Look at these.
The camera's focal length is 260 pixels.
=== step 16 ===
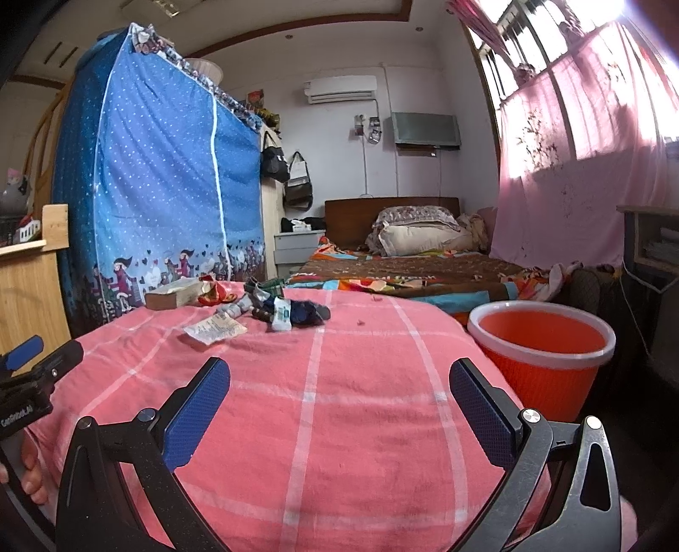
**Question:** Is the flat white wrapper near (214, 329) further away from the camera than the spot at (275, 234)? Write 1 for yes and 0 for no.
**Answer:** 0

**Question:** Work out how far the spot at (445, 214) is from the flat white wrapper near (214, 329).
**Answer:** 2.21 meters

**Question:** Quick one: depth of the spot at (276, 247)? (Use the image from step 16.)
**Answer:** 2.35 meters

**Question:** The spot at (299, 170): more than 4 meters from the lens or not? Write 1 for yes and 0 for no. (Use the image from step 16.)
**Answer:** 0

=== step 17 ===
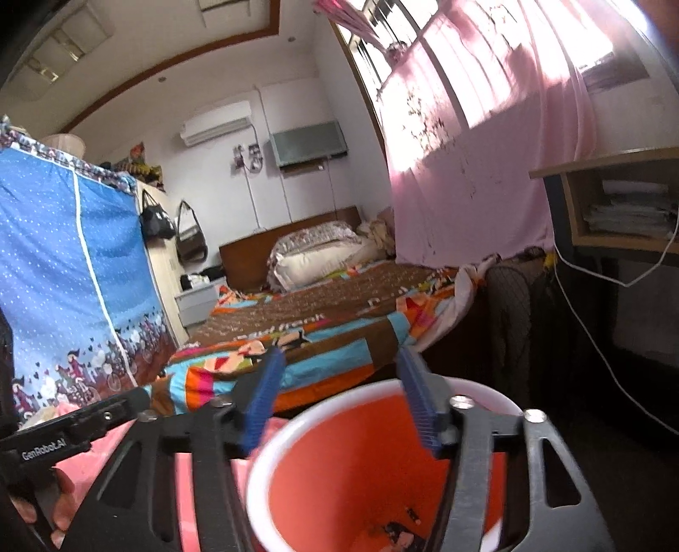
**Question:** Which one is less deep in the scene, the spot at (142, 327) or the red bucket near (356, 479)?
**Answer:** The red bucket near (356, 479)

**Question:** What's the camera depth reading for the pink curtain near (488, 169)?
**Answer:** 0.85 meters

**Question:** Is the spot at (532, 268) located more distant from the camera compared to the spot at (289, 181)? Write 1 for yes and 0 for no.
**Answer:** 0

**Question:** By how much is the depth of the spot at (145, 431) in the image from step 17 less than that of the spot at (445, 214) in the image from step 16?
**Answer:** 2.02 meters

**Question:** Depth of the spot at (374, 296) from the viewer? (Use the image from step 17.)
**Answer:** 1.10 meters

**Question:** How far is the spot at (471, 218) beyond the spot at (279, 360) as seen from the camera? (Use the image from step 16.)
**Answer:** 1.87 meters

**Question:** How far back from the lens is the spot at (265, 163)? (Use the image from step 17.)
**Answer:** 2.40 meters

